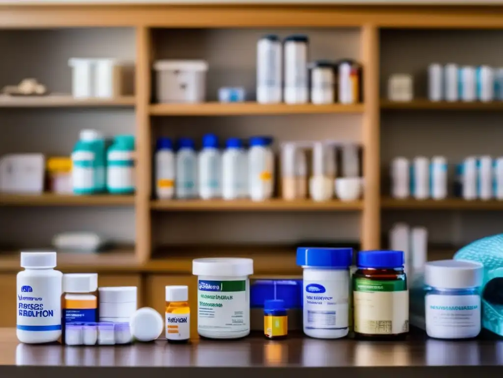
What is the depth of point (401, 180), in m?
2.932
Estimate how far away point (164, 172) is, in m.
2.904
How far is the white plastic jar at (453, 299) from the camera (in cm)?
111.3
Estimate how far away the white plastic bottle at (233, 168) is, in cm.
289.8
